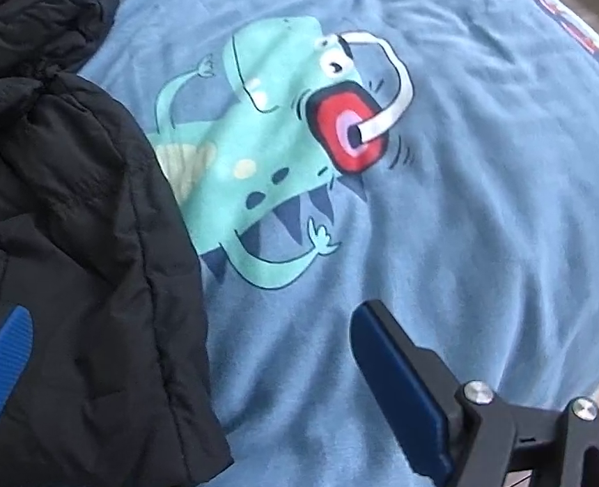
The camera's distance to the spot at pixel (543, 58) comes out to 293 millimetres.
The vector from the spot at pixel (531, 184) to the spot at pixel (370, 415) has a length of 168 millimetres.
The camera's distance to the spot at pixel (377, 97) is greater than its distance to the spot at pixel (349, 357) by 69 millimetres.
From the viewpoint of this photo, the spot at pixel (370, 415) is 206 millimetres away.
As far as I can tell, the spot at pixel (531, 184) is 245 millimetres from the camera.
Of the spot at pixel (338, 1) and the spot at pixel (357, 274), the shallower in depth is the spot at pixel (357, 274).
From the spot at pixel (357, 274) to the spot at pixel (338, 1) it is 254 millimetres.
